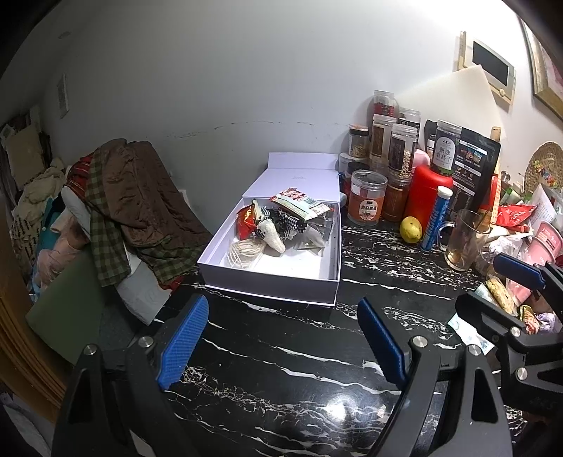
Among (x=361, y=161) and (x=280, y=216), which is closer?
(x=280, y=216)

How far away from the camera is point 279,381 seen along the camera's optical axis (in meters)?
0.231

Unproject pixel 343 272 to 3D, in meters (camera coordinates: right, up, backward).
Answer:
(0.112, -0.063, -0.376)

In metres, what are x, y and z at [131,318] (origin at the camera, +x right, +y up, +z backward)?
(-0.792, -0.427, -0.884)

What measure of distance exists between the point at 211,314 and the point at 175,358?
266 mm

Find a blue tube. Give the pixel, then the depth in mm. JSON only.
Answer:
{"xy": [435, 220], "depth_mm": 355}

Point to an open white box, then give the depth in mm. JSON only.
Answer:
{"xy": [271, 292], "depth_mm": 333}

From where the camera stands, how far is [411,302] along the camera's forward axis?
0.308 metres

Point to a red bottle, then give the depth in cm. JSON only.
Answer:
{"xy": [428, 192], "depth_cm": 37.8}

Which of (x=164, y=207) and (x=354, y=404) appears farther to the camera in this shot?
(x=164, y=207)

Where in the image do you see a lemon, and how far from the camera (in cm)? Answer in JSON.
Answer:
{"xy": [411, 229], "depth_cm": 39.9}

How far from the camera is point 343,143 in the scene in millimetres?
601

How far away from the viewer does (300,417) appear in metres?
0.190

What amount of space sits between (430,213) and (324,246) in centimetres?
25.1

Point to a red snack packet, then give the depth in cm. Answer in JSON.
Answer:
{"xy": [246, 220], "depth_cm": 43.0}

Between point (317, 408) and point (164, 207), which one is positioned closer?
point (317, 408)

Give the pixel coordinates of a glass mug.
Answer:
[465,241]

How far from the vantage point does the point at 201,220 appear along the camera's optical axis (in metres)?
1.008

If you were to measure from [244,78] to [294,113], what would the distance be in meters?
0.210

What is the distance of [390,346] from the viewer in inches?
2.79

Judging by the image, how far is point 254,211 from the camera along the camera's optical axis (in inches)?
17.45

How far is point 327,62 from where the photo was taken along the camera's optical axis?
1.503 ft

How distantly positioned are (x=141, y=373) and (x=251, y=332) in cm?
25.6
